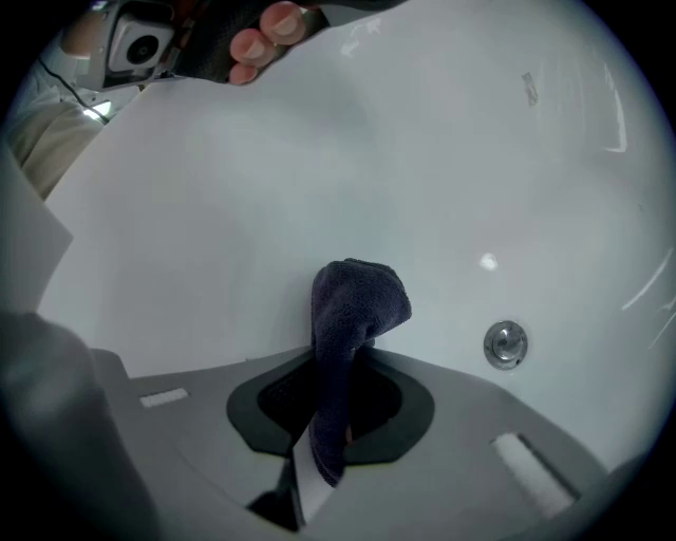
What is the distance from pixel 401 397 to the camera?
50 millimetres

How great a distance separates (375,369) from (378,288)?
45 millimetres

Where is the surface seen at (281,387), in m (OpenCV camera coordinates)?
(-0.026, 0.056, 0.063)

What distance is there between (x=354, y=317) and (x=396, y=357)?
0.034m

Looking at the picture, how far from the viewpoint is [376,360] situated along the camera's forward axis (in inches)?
3.07

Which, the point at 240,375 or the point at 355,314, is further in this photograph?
the point at 355,314

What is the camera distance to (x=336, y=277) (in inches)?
3.84

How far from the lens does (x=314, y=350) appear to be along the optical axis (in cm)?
9.2

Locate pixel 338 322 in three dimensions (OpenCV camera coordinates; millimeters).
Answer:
(1, 31, 88)

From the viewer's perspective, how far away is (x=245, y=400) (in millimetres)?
45

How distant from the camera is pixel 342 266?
0.098m

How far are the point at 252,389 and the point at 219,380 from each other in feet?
0.058

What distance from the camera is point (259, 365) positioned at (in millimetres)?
71

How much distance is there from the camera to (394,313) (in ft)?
0.321

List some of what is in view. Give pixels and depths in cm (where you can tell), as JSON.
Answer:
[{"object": "drain", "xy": [504, 346]}, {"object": "dark blue cloth", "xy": [354, 317], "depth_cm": 8.7}]

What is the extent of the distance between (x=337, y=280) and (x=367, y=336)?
0.129ft
